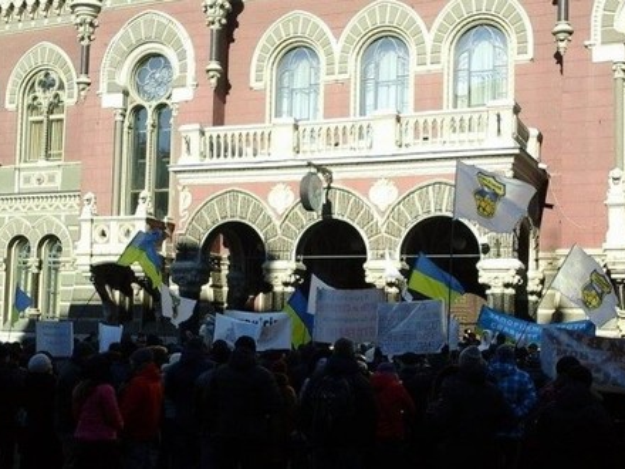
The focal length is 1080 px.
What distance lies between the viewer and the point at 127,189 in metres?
30.1

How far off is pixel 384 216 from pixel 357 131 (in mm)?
2092

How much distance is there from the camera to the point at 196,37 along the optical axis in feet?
95.5

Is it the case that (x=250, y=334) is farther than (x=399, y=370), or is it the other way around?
(x=250, y=334)

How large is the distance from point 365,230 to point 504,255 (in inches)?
127

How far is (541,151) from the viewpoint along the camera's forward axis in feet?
81.9

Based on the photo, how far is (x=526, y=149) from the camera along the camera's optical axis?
23608mm

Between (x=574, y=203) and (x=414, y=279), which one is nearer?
(x=414, y=279)

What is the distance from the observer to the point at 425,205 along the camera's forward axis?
75.7 ft

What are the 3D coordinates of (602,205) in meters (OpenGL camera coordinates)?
(6.45, 0.65, -23.90)

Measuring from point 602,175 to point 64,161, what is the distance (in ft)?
53.0

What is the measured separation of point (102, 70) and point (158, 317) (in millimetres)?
7285

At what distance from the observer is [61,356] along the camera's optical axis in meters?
17.9

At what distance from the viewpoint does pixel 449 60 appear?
2628cm

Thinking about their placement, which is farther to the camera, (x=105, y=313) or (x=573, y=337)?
(x=105, y=313)

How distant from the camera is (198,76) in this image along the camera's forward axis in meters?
28.9

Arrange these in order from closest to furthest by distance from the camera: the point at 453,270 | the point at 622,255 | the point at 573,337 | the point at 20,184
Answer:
the point at 573,337, the point at 622,255, the point at 453,270, the point at 20,184

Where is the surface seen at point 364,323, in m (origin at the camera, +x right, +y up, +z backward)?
(0.81, -1.38, -16.76)

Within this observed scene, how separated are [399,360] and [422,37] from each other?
43.9 ft

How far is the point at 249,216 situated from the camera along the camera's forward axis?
25001mm

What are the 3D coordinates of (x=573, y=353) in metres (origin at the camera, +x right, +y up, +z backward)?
(2.99, -1.36, -12.35)

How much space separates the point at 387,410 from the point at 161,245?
17.1 metres

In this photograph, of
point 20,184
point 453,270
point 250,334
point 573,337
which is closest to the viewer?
point 573,337
